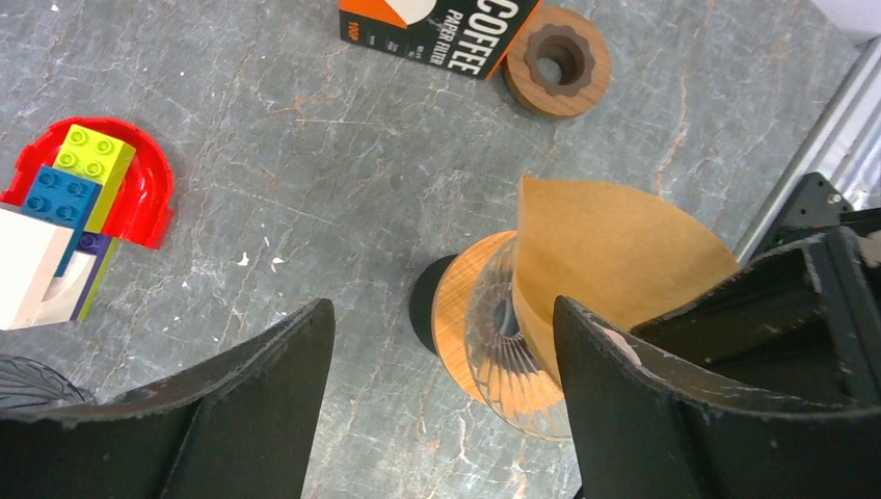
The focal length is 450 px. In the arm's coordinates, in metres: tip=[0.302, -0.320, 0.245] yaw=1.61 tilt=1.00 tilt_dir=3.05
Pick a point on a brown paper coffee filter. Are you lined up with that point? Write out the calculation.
Brown paper coffee filter: pixel (643, 276)
Spot straight below the gripper: (389, 302)
Offset right in the image ≈ 0.090 m
Offset up in the image ≈ 0.012 m
Image right, in the arm's axes = (cos(yaw), sin(yaw)) = (cos(1.61), sin(1.61)) = (-0.039, 0.999)
Image up, in the arm's axes = (-sin(yaw), cos(yaw)) = (-0.999, -0.039)
Move = offset right × image right + offset up × image up = 0.090 × (-0.039, 0.999) + 0.012 × (-0.999, -0.039) = (-0.015, 0.089) m
Goal = tip + move = (0.302, -0.320) + (-0.015, 0.089) = (0.287, -0.231) m
Distance to move = √((-0.015)² + 0.089²) = 0.090 m
Lined up (within 0.02 m)? 0.090 ≥ 0.02, so no
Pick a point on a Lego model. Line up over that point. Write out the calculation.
Lego model: pixel (86, 202)
Spot straight below the gripper: (389, 302)
Offset right in the image ≈ -0.196 m
Offset up in the image ≈ 0.064 m
Image right, in the arm's axes = (cos(yaw), sin(yaw)) = (cos(1.61), sin(1.61)) = (-0.039, 0.999)
Image up, in the arm's axes = (-sin(yaw), cos(yaw)) = (-0.999, -0.039)
Move = offset right × image right + offset up × image up = -0.196 × (-0.039, 0.999) + 0.064 × (-0.999, -0.039) = (-0.056, -0.198) m
Goal = tip + move = (0.302, -0.320) + (-0.056, -0.198) = (0.246, -0.518) m
Distance to move = √((-0.056)² + (-0.198)²) = 0.206 m
Already lined up (within 0.02 m)? 0.206 ≥ 0.02, so no
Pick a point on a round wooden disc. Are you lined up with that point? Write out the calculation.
Round wooden disc: pixel (555, 104)
Spot straight below the gripper: (389, 302)
Offset right in the image ≈ 0.141 m
Offset up in the image ≈ 0.172 m
Image right, in the arm's axes = (cos(yaw), sin(yaw)) = (cos(1.61), sin(1.61)) = (-0.039, 0.999)
Image up, in the arm's axes = (-sin(yaw), cos(yaw)) = (-0.999, -0.039)
Move = offset right × image right + offset up × image up = 0.141 × (-0.039, 0.999) + 0.172 × (-0.999, -0.039) = (-0.177, 0.134) m
Goal = tip + move = (0.302, -0.320) + (-0.177, 0.134) = (0.125, -0.186) m
Distance to move = √((-0.177)² + 0.134²) = 0.222 m
Lined up (within 0.02 m)? 0.222 ≥ 0.02, so no
